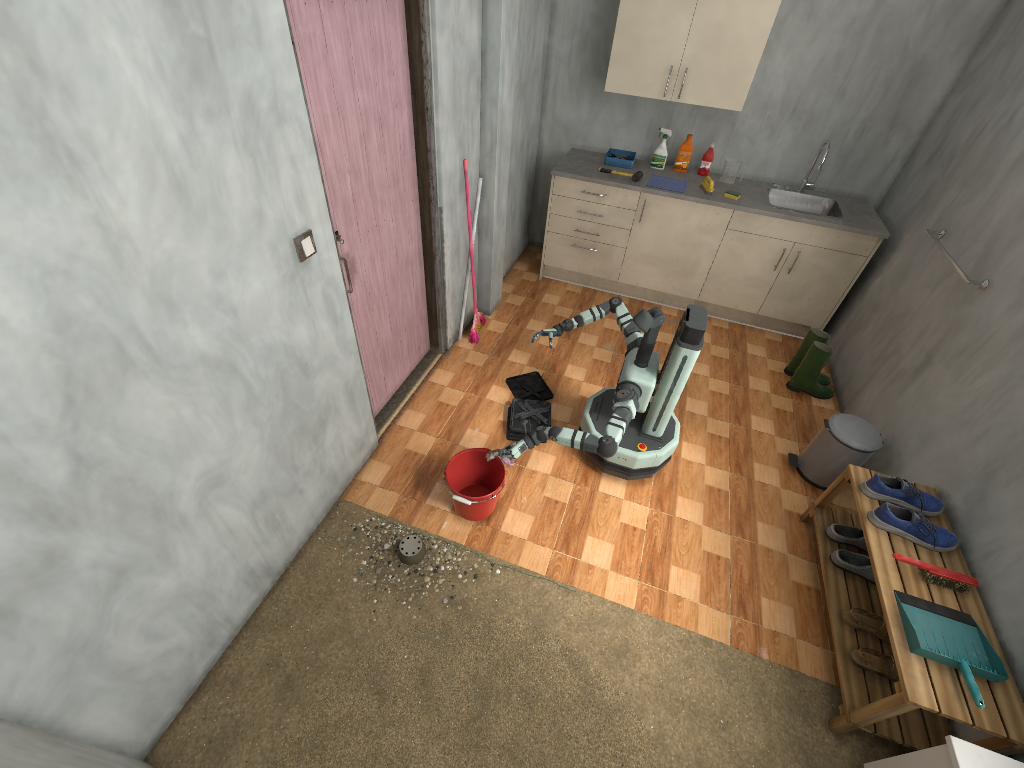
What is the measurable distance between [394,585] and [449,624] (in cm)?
29.4

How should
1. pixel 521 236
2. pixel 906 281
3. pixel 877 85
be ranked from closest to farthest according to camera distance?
pixel 906 281
pixel 877 85
pixel 521 236

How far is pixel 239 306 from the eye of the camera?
1.341 metres

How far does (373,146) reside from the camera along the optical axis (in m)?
1.910

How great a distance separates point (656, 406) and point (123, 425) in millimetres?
1979

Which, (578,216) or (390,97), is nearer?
(390,97)

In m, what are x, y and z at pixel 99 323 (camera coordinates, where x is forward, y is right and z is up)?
(0.996, -0.914, 0.134)

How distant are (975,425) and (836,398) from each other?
3.921 ft

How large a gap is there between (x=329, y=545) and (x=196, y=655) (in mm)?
587

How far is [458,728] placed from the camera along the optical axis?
1.599m

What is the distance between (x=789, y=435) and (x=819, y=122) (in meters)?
2.144

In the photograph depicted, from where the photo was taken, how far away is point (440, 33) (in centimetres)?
194.1

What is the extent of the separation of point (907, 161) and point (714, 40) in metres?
1.567

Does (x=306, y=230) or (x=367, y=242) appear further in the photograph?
(x=367, y=242)

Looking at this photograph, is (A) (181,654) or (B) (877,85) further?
(B) (877,85)

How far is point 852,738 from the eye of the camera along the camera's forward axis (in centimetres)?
165.5

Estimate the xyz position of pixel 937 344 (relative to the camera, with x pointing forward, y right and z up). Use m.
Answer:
(2.217, 2.098, 0.195)

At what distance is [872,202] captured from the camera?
3.228 meters

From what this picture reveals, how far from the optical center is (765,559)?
7.032 feet

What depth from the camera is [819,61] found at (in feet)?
9.375

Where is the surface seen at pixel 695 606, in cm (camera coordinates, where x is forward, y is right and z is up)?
(196.2, 80.1, -97.1)

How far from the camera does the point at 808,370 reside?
9.544ft

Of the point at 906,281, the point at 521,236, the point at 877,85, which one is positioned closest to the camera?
the point at 906,281
